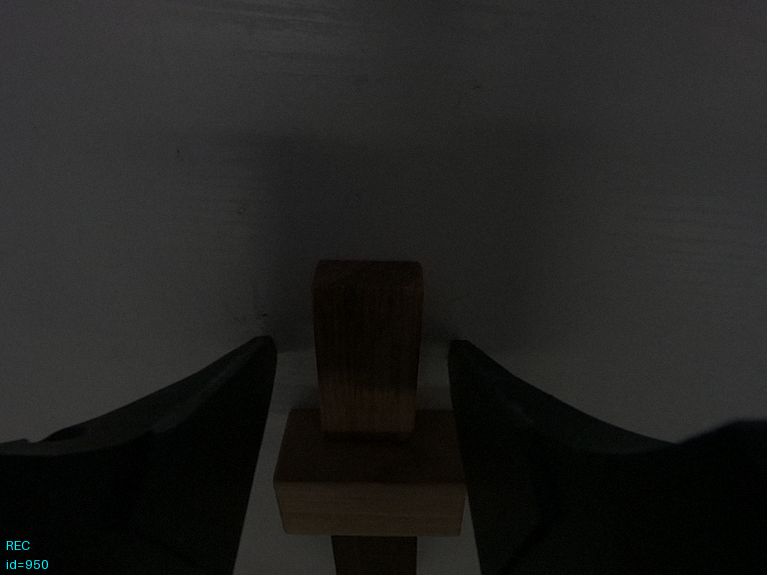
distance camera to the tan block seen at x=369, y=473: 5.6 inches
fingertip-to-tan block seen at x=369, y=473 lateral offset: 0.1 inches right
